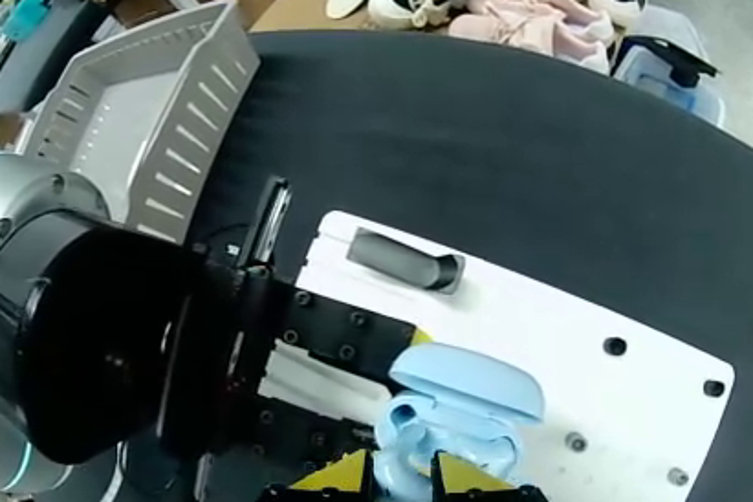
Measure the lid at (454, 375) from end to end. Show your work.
Physical size ~ 4.5 cm
Opposite edges: (398, 358), (543, 403)
Apparent size = sqrt((543 - 398)**2 + (403 - 358)**2) = 152 px
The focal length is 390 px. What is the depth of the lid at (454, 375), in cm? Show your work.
Distance = focal length * physical size / apparent size = 390 * 4.5 / 152 = 11.5 cm
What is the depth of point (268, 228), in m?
0.130
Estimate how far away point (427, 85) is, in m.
0.256
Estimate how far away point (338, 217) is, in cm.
24.9
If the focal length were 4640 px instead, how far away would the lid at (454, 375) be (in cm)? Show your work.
Distance = focal length * physical size / apparent size = 4640 * 4.5 / 152 = 137.4 cm
